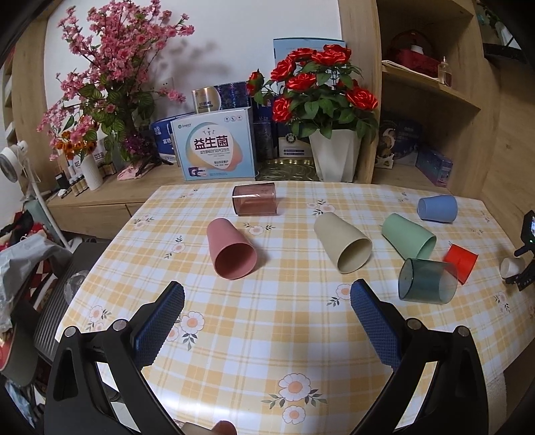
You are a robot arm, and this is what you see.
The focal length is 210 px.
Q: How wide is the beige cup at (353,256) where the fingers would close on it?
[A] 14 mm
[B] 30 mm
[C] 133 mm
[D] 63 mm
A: D
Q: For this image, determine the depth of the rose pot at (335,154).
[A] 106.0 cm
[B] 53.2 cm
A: B
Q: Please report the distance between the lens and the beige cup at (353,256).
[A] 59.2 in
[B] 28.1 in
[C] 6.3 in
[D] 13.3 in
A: D
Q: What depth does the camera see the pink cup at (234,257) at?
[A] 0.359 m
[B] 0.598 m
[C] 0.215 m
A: A
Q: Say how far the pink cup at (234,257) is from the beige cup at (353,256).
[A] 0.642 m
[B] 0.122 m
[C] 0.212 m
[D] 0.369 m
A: C
